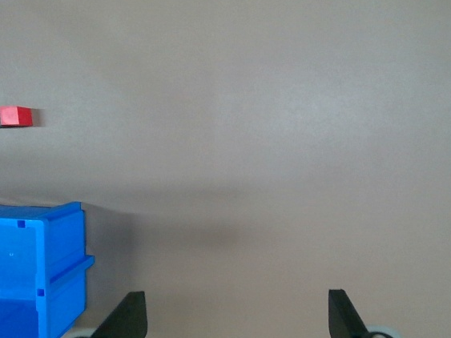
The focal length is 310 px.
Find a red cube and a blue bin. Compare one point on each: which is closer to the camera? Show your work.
Red cube: at (13, 116), depth: about 58.7 cm
Blue bin: at (45, 261), depth: about 50.1 cm
Comparison: 50.1 < 58.7
Closer to the camera: blue bin
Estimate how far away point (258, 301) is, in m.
0.662
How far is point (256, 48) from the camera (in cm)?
59.6
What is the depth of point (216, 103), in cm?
61.2
